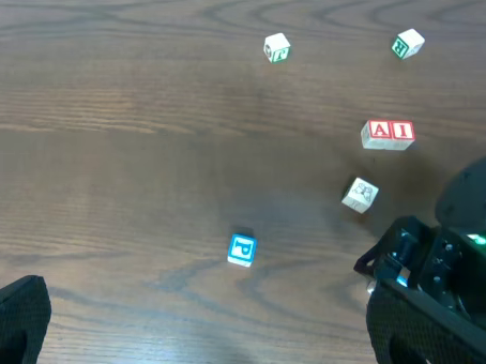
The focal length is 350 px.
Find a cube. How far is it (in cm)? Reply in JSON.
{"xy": [410, 41], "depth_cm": 54.0}
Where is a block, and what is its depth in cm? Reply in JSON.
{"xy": [363, 192], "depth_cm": 44.3}
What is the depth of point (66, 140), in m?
0.528
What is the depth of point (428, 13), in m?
0.602
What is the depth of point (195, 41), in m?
0.600
